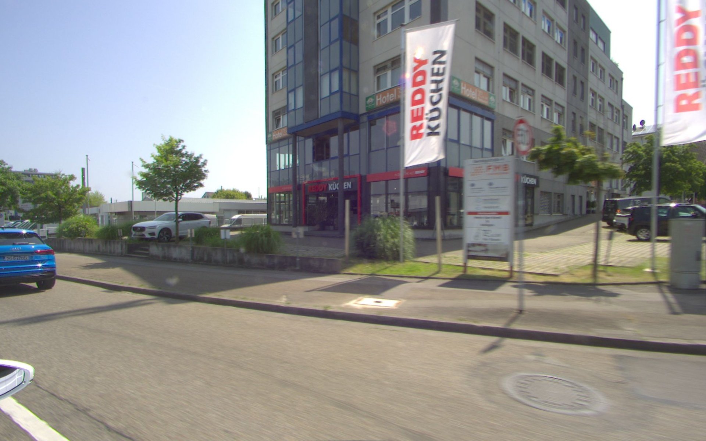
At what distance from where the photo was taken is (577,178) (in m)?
8.69

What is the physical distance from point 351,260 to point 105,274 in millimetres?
7553

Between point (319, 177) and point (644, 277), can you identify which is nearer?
point (644, 277)

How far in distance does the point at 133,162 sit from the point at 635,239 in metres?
35.7

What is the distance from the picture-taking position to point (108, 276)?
34.8ft

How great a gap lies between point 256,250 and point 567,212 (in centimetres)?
2811

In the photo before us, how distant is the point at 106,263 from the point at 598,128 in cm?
1694

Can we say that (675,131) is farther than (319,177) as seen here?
No

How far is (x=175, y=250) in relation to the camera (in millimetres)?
15393

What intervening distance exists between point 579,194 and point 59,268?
1437 inches

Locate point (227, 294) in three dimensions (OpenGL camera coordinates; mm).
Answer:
(-2683, -1380, -7714)

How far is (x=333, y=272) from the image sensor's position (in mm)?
10578

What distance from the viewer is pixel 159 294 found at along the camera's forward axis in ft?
27.5

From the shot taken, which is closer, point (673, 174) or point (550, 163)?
point (550, 163)

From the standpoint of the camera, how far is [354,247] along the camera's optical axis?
12469mm

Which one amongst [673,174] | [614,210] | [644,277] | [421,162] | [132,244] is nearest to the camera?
[644,277]

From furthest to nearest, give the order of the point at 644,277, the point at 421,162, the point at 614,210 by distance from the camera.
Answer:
the point at 614,210 > the point at 421,162 > the point at 644,277

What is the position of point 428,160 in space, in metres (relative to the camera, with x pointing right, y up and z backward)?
(2.18, 1.89, -10.53)

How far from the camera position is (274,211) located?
31.9 m

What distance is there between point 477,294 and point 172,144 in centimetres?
1429

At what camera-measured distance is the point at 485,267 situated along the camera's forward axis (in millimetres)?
10333

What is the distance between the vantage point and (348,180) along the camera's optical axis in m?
23.8

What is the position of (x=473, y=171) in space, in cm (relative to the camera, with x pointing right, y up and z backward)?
(306, 137, -925)
